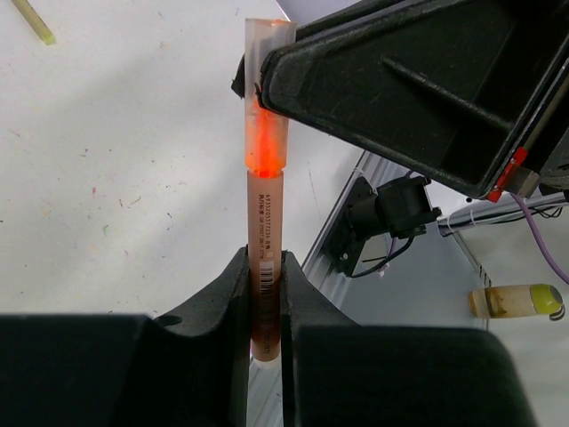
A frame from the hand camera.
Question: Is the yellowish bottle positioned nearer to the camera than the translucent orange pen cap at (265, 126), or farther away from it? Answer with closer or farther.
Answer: farther

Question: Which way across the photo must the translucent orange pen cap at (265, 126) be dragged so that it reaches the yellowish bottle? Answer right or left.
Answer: right

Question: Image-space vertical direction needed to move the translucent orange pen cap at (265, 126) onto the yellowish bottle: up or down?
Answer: down

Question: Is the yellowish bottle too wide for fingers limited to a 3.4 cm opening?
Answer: Yes

